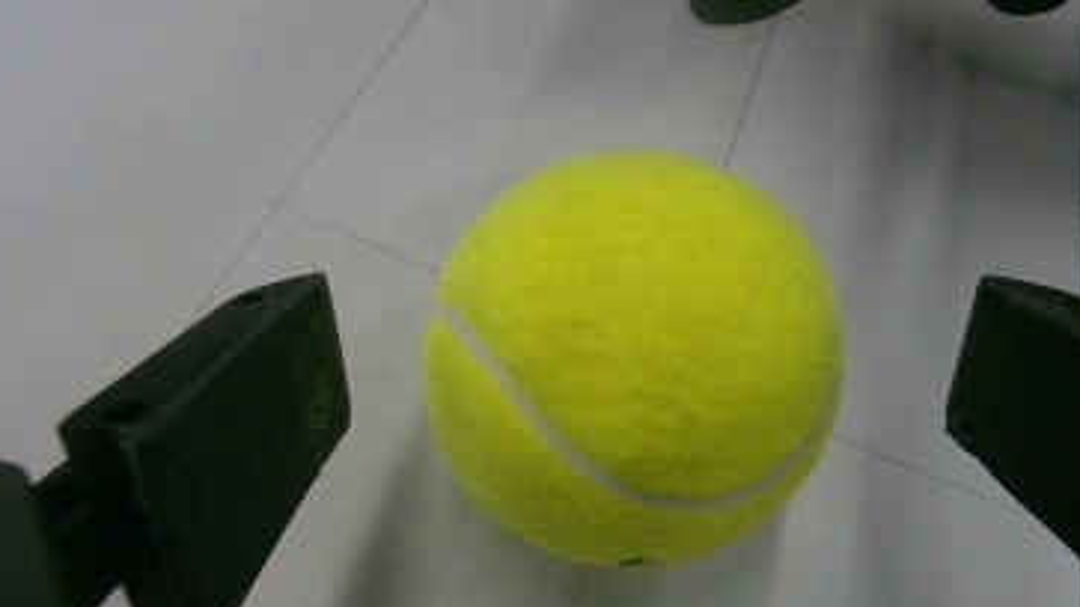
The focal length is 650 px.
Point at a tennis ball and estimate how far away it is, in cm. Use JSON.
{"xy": [635, 343], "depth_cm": 7.9}
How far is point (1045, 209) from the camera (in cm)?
19.4
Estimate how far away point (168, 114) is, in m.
0.148
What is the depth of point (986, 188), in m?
0.193
